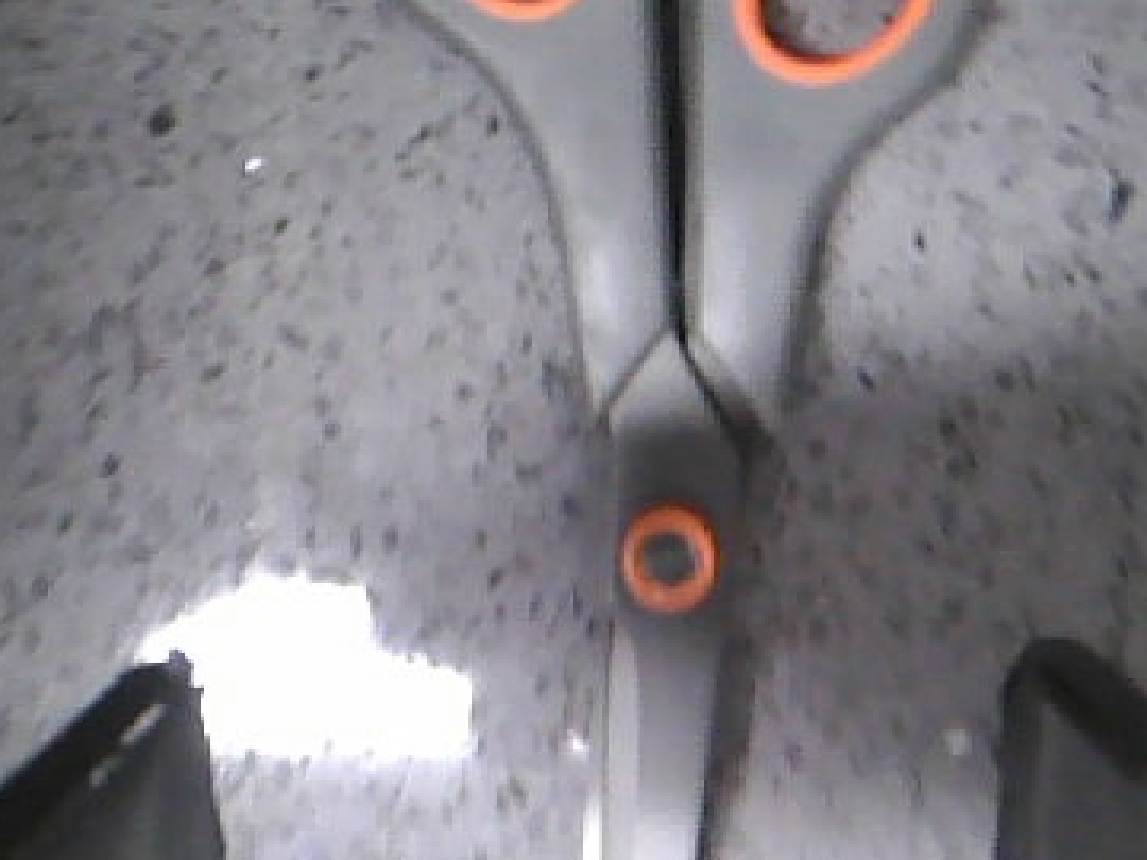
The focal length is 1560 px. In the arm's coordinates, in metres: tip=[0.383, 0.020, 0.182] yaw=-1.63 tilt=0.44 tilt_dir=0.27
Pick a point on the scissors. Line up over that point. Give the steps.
Scissors: pixel (696, 179)
Where the gripper would land: (688, 648)
Offset right in the picture ≈ 0.003 m
Offset up in the picture ≈ 0.053 m
Picture right, in the arm's axes = (cos(yaw), sin(yaw)) = (cos(-1.63), sin(-1.63)) = (-0.059, -0.998)
Picture up, in the arm's axes = (-sin(yaw), cos(yaw)) = (0.998, -0.059)
Move = offset right × picture right + offset up × picture up = 0.003 × (-0.059, -0.998) + 0.053 × (0.998, -0.059) = (0.053, -0.006) m
Target = tip + move = (0.383, 0.020) + (0.053, -0.006) = (0.436, 0.014) m
Distance to move = √(0.053² + (-0.006)²) = 0.053 m
Lined up already (within 0.02 m)? 0.053 ≥ 0.02, so no
